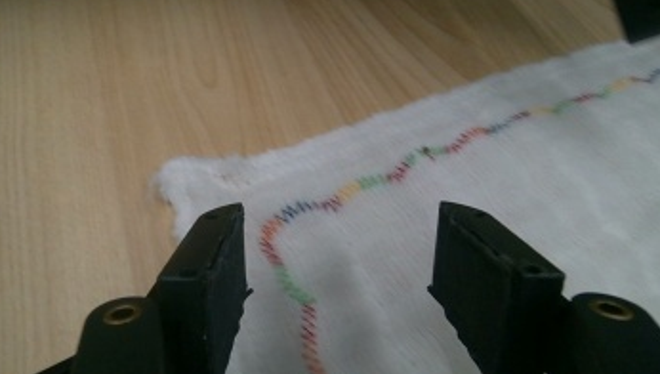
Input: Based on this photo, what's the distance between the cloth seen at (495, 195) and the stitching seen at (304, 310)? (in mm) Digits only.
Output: 89
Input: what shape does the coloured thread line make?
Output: It's a wavy zigzag line that bends round near the corner.
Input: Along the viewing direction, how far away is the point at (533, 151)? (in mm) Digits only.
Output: 184
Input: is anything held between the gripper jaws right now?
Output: No, the jaws are open and nothing is gripped between them.
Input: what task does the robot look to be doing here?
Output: Probably picking up or folding a cloth
